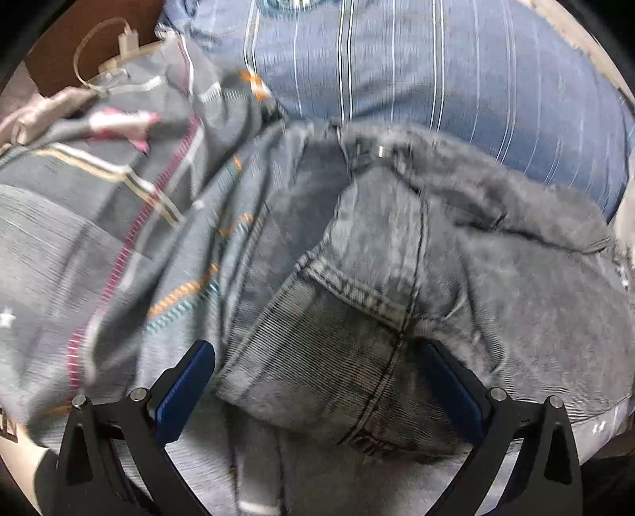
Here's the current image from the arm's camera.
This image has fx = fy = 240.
Depth estimate for the spot at (233, 409), please.

~0.117 m

how far away is the spot at (186, 447) from the camera in this shot

~0.089 m

what is distance of the spot at (361, 290) to the camera

~0.126 m

Please report the distance between the lens and the spot at (197, 291).

~0.134 m

